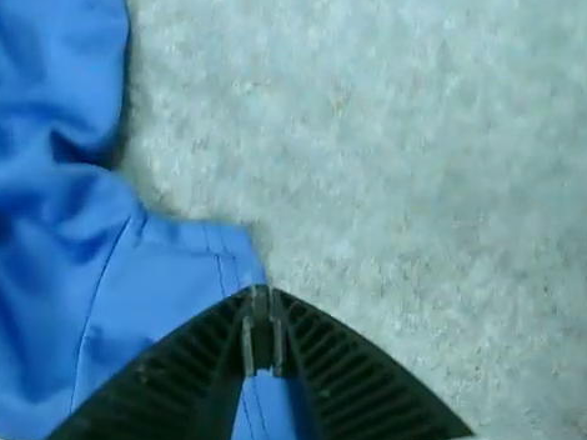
> Can you estimate how far pixel (195,181) is from the blue shirt @ (25,171) (cm)? Answer in a sentence.
In the real scene, the blue shirt @ (25,171) and pixel (195,181) are separated by 6.2 centimeters, point to point.
> Find the depth of the blue shirt @ (25,171). (in cm) Answer in a sentence.
From where the picture was taken, the blue shirt @ (25,171) is about 19.1 centimeters away.
> If I'm looking through this camera, how far away is pixel (397,255) (cm)? Answer in a sentence.
The estimated depth of pixel (397,255) from the camera is 23.6 centimeters.
> What's the front-to-back distance from pixel (38,208) to pixel (369,319), relative to the camera (cm)? Answer in a sentence.
In this image, pixel (369,319) is behind pixel (38,208) by roughly 3.6 centimeters.
> Quick sanity check: pixel (10,303) more than 30 centimeters out from the camera? (yes/no)
no
> How far off is pixel (38,208) from pixel (190,163) (cm)? Answer in a sentence.
Taking depth into account, pixel (190,163) and pixel (38,208) are 5.7 centimeters apart.
